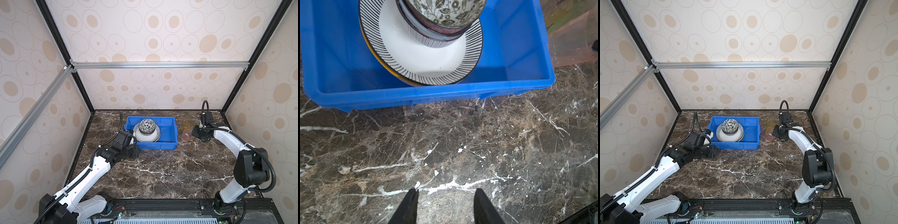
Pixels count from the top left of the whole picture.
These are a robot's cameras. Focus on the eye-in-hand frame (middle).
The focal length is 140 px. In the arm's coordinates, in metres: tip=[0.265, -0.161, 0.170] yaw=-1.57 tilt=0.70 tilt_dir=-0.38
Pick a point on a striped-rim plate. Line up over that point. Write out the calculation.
Striped-rim plate: at (471, 58)
Where the gripper would land: (417, 165)
Offset right in the image ~ 0.086 m
Offset up in the image ~ 0.183 m
Image right, in the arm's axes = (cos(yaw), sin(yaw)) = (cos(-1.57), sin(-1.57)) = (0.001, -1.000)
Image up, in the arm's axes = (-sin(yaw), cos(yaw)) = (1.000, 0.001)
Move = offset right * image right + offset up * image up = 0.086 * (0.001, -1.000) + 0.183 * (1.000, 0.001) = (0.183, -0.086) m
New position = tip + move = (0.265, -0.161) + (0.183, -0.086) = (0.448, -0.247) m
Distance to move = sqrt(0.183**2 + (-0.086)**2) = 0.202 m
Lined up already (within 0.02 m)? 0.202 >= 0.02, so no
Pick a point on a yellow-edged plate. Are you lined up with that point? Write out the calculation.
Yellow-edged plate: at (382, 62)
Where the gripper would land: (417, 165)
Offset right in the image ~ -0.062 m
Offset up in the image ~ 0.146 m
Image right, in the arm's axes = (cos(yaw), sin(yaw)) = (cos(-1.57), sin(-1.57)) = (0.001, -1.000)
Image up, in the arm's axes = (-sin(yaw), cos(yaw)) = (1.000, 0.001)
Move = offset right * image right + offset up * image up = -0.062 * (0.001, -1.000) + 0.146 * (1.000, 0.001) = (0.146, 0.062) m
New position = tip + move = (0.265, -0.161) + (0.146, 0.062) = (0.411, -0.099) m
Distance to move = sqrt(0.146**2 + 0.062**2) = 0.159 m
Lined up (within 0.02 m)? 0.159 >= 0.02, so no
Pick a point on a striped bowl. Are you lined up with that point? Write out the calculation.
Striped bowl: at (415, 36)
Where the gripper would land: (417, 165)
Offset right in the image ~ -0.018 m
Offset up in the image ~ 0.180 m
Image right, in the arm's axes = (cos(yaw), sin(yaw)) = (cos(-1.57), sin(-1.57)) = (0.001, -1.000)
Image up, in the arm's axes = (-sin(yaw), cos(yaw)) = (1.000, 0.001)
Move = offset right * image right + offset up * image up = -0.018 * (0.001, -1.000) + 0.180 * (1.000, 0.001) = (0.180, 0.018) m
New position = tip + move = (0.265, -0.161) + (0.180, 0.018) = (0.445, -0.143) m
Distance to move = sqrt(0.180**2 + 0.018**2) = 0.181 m
Lined up (within 0.02 m)? 0.181 >= 0.02, so no
